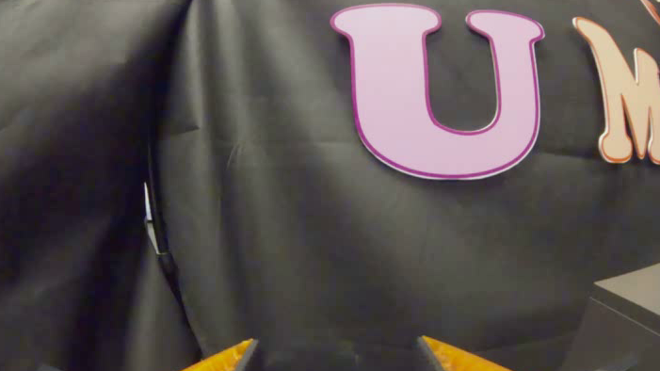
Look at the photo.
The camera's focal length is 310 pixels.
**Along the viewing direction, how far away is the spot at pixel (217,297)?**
about 381 millimetres

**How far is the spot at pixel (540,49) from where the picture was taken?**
about 350 millimetres

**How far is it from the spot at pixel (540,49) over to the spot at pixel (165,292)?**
about 683 millimetres

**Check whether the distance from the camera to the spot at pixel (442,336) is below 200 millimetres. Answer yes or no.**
no

